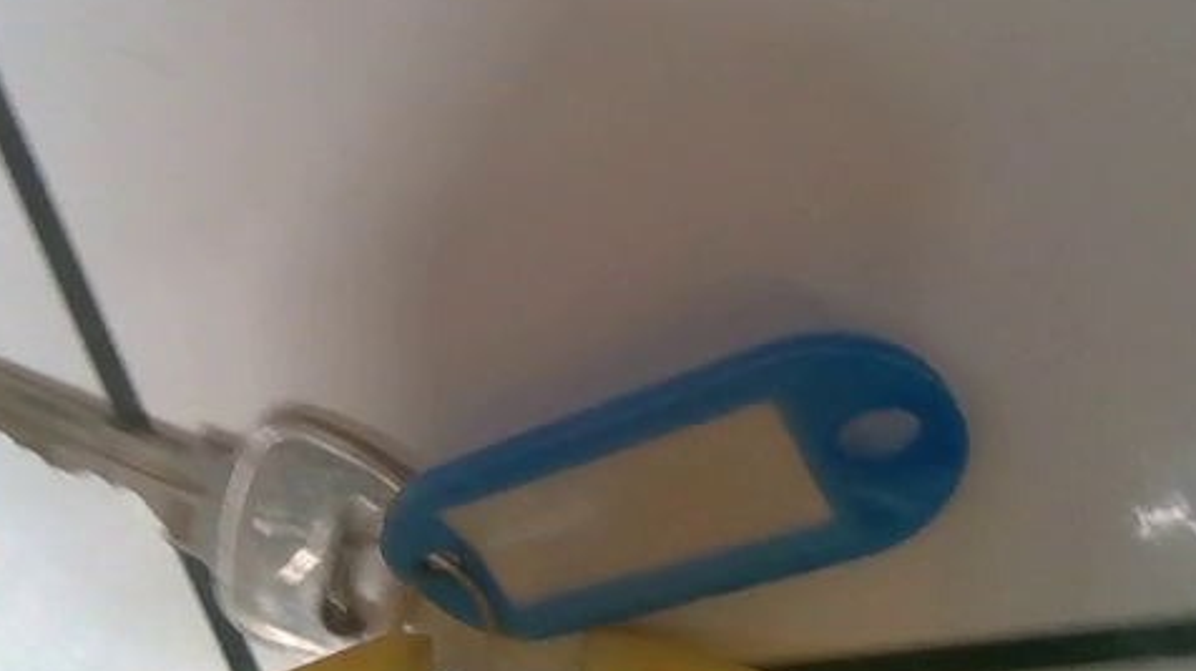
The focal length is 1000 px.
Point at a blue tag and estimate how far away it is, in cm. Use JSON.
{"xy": [807, 453], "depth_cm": 8.0}
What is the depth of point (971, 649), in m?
0.081
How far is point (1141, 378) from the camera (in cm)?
7.1
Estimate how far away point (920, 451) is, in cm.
7.7
